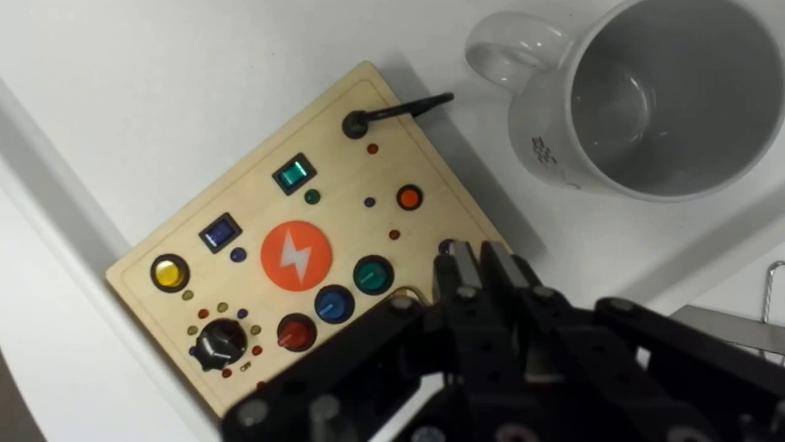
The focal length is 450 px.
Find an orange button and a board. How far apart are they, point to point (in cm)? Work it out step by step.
Orange button: pixel (409, 196), depth ≈ 24.4 cm
Board: pixel (343, 226), depth ≈ 25.0 cm
Gap across the image ≈ 4.0 cm
Depth gap = 25.0 - 24.4 = 0.6 cm
Total distance = √(gap across the image² + depth gap²) = √(4.0² + 0.6²) = 4.0 cm
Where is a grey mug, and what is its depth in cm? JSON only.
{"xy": [662, 110], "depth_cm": 23.9}
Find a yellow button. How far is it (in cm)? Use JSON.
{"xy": [167, 274], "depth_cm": 25.6}
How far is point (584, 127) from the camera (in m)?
0.256
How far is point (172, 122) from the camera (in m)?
0.275
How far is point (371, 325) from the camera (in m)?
0.111
